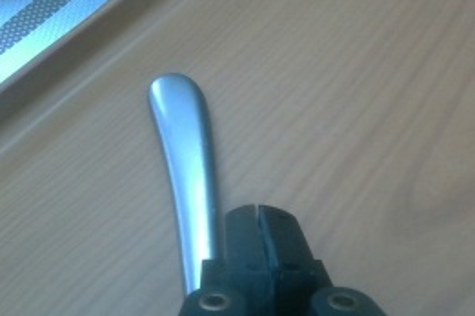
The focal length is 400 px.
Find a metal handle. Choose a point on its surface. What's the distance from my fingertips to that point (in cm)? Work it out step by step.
Where the fingertips would meet: pixel (252, 240), depth ~ 11.4 cm
Metal handle: pixel (177, 100), depth ~ 13.1 cm
Ahead = object depth - fingertip depth = 13.1 - 11.4 = 1.7 cm
Right of the fingertips ~ -2.3 cm
Down from the fingertips ~ -4.5 cm
Straight-line distance = sqrt(ahead**2 + right**2 + down**2) = sqrt(1.7**2 + (-2.3)**2 + (-4.5)**2) = 5.3 cm
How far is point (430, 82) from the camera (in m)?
0.14
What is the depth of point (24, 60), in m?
0.15
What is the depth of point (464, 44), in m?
0.14
